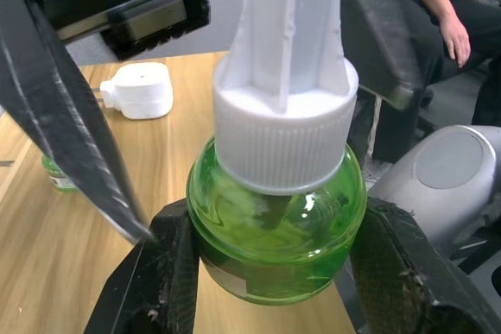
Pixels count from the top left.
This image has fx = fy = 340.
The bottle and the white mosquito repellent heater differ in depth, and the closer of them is the bottle.
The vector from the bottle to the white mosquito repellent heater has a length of 12.9in.
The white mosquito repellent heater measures 3.0in across.
